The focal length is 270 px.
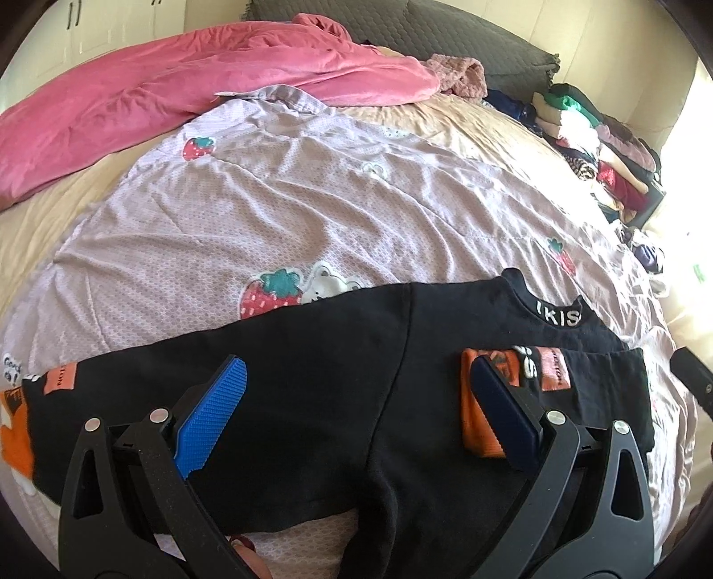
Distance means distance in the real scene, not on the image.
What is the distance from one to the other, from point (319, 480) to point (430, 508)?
7.2cm

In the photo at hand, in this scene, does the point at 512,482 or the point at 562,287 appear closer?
the point at 512,482

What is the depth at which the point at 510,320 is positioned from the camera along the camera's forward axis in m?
0.223

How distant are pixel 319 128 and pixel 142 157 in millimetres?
286

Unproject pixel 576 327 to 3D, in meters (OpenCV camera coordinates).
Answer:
(0.259, 0.052, 0.243)

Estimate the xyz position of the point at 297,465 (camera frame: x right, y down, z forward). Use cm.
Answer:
(-3.1, 9.7, 12.0)

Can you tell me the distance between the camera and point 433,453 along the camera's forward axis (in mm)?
142

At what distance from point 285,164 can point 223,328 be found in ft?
0.742

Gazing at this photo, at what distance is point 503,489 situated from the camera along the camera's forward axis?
12.8 cm

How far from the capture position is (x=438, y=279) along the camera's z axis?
0.250m

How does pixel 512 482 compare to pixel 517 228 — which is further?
pixel 517 228

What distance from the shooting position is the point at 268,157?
31.9 cm

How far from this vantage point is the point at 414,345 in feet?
0.620

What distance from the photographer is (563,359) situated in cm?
20.9

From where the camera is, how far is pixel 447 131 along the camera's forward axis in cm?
61.1

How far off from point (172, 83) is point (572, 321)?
0.798m

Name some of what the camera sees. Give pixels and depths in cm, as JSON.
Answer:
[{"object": "lilac sheet", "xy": [312, 214], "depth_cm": 26.0}]

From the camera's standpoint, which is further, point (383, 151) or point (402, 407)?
point (383, 151)
